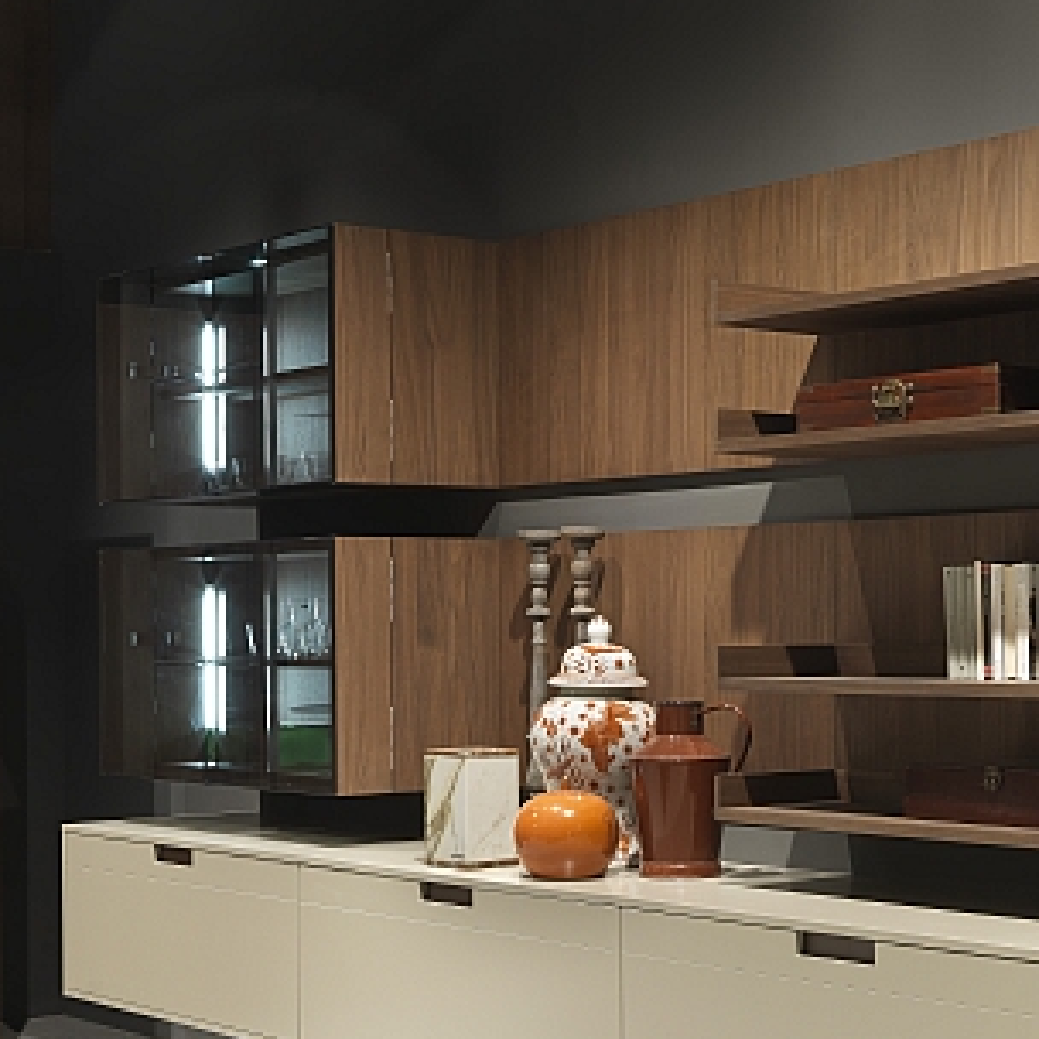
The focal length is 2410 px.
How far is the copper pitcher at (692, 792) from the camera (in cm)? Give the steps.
Edges: (702, 700), (660, 878)
Physical size ≈ 35.0 cm
Size in the image = √((702 - 660)² + (878 - 700)²) = 183 px
Distance from the camera = focal length · physical size / size in the image = 2410 · 35.0 / 183 = 460.9 cm
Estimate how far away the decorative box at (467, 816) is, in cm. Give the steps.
Edges: (473, 748), (473, 868)
Physical size ≈ 24.4 cm
Size in the image = 868 - 748 = 120 px
Distance from the camera = focal length · physical size / size in the image = 2410 · 24.4 / 120 = 490.0 cm
